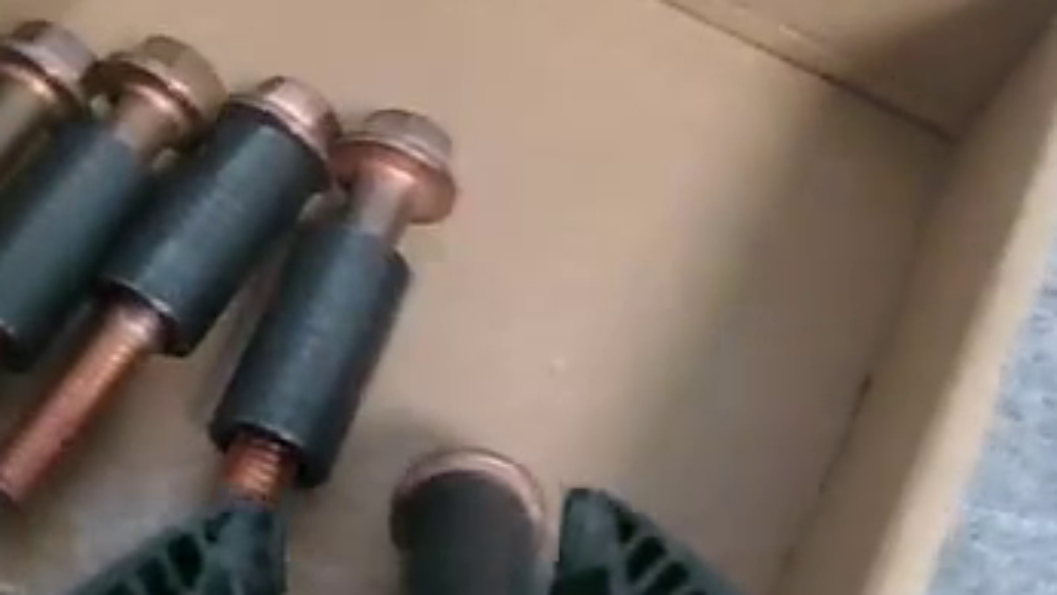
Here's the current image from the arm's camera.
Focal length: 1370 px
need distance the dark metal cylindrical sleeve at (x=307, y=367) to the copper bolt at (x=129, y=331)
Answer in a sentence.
That's roughly 1.0 inches.
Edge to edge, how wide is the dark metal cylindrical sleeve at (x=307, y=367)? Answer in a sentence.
I'd say 0.7 inches.
